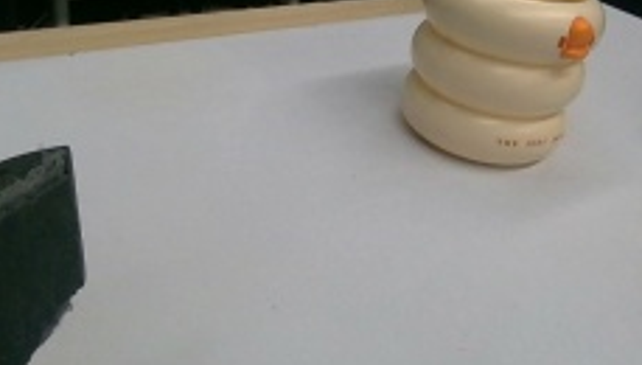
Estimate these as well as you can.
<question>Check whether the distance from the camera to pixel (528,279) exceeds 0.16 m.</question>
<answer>yes</answer>
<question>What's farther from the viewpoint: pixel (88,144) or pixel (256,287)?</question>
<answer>Of pixel (88,144) and pixel (256,287), the one with the larger depth is pixel (88,144).</answer>
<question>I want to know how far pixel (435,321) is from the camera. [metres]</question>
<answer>From the viewpoint of this photo, pixel (435,321) is 0.253 m away.</answer>
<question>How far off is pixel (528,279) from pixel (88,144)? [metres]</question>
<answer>In the real scene, pixel (88,144) and pixel (528,279) are separated by 0.229 m, point to point.</answer>
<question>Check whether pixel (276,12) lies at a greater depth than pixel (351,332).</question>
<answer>yes</answer>
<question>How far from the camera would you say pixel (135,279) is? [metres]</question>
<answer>By my estimate, pixel (135,279) is 0.248 m from the camera.</answer>
